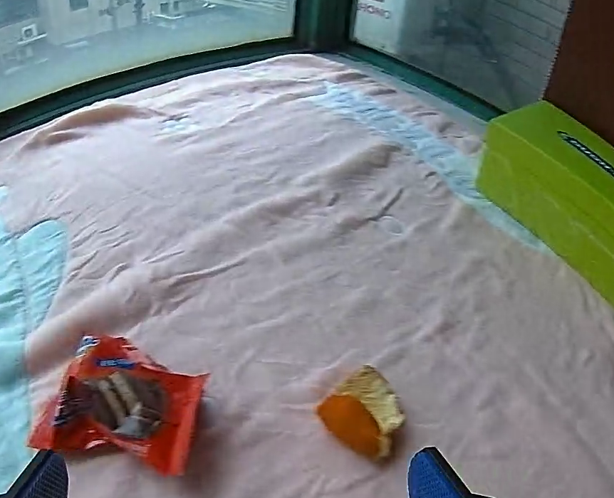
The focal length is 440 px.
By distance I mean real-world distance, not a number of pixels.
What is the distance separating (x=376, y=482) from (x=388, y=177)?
1.020 ft

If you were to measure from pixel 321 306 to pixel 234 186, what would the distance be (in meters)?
0.159

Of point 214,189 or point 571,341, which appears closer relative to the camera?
point 571,341

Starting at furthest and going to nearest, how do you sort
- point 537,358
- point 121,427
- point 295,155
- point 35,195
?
1. point 295,155
2. point 35,195
3. point 537,358
4. point 121,427

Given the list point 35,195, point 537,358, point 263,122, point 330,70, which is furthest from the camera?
point 330,70

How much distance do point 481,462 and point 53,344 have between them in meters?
0.282

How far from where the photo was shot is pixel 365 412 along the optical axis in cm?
21.8

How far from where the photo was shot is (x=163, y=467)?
182 millimetres

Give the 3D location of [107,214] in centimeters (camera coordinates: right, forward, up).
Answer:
(-17.0, 35.2, 3.5)

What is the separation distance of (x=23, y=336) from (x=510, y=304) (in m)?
0.369

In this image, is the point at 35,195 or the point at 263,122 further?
the point at 263,122

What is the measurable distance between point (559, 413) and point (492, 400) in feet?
0.194

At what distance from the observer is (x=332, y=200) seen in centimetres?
39.8

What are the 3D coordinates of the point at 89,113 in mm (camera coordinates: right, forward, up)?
(-258, 479, 180)

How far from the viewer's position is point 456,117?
621mm

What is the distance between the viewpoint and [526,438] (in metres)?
0.242

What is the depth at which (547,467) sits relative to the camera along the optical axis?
0.227 meters

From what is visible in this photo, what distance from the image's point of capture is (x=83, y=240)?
324 mm

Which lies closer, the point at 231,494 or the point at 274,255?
the point at 231,494

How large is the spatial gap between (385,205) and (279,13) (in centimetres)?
54.1

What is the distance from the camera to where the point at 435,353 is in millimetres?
285

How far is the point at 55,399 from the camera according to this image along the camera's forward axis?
0.663 ft

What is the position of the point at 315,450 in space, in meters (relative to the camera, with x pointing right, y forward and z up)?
(0.007, 0.222, -0.109)
